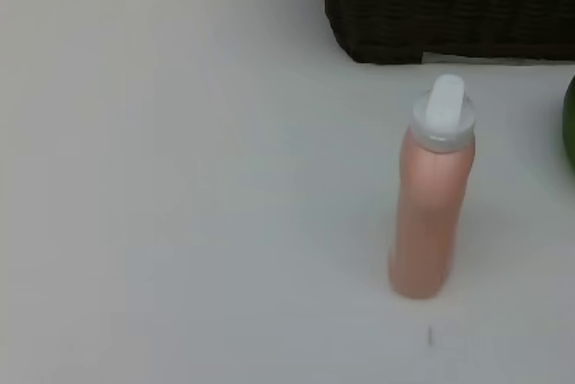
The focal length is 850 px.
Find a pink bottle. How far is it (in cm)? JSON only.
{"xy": [439, 142], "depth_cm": 35.1}
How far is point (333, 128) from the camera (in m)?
0.500
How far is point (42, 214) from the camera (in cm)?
45.0
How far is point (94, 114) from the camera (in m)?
0.493
